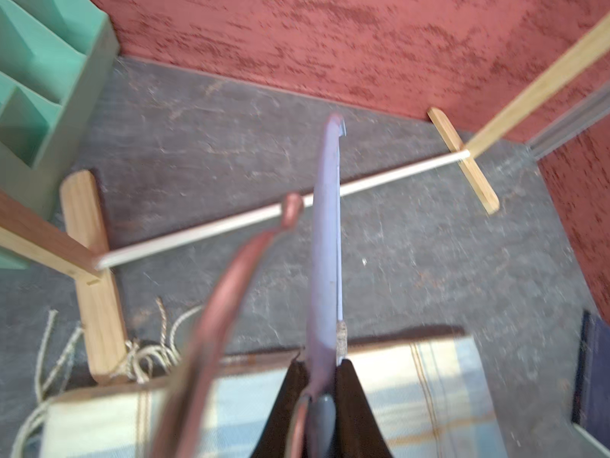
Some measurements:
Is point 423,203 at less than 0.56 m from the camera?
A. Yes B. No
A
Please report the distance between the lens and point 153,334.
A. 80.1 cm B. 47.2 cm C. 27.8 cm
C
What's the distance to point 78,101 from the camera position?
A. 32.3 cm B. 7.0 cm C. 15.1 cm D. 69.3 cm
A
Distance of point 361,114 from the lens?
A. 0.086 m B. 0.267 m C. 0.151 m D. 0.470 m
D
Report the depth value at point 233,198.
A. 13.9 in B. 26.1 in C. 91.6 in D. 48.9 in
A
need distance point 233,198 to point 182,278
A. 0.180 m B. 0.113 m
B
